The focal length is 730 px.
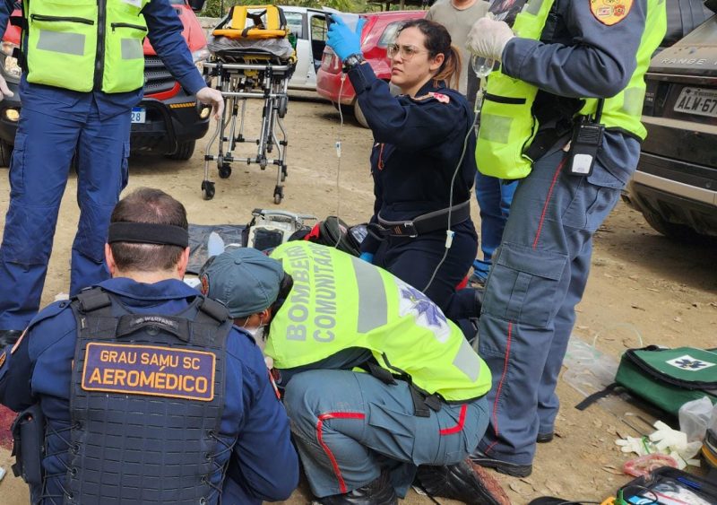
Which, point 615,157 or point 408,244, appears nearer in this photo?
point 615,157

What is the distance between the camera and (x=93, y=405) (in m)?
1.57

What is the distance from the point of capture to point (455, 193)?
333 cm

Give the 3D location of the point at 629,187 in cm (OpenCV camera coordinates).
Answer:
(191, -46, 513)

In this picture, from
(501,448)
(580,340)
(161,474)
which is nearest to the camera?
(161,474)

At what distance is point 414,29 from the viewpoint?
324 centimetres

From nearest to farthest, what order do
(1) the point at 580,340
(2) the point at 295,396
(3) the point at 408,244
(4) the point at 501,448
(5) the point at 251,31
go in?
(2) the point at 295,396 → (4) the point at 501,448 → (3) the point at 408,244 → (1) the point at 580,340 → (5) the point at 251,31

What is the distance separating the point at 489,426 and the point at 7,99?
15.3 ft

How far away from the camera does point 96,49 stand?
3236 millimetres

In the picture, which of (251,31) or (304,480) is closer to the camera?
(304,480)

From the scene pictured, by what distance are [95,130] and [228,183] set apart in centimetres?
329

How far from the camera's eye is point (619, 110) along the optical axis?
8.27ft

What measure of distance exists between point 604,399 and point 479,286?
1.22 m

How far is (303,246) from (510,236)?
77 centimetres

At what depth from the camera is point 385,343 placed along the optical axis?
7.64 ft

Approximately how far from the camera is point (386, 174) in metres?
3.40

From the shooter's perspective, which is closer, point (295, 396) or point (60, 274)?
point (295, 396)

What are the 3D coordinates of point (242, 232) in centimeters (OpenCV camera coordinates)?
(-71, -12, 448)

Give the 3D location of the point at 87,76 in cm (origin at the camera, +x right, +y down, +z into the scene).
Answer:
(-120, -78, 322)

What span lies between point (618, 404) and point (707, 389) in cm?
43

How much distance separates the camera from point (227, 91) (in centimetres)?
607

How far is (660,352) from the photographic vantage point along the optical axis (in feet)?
11.5

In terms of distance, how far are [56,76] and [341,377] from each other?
1.89 metres
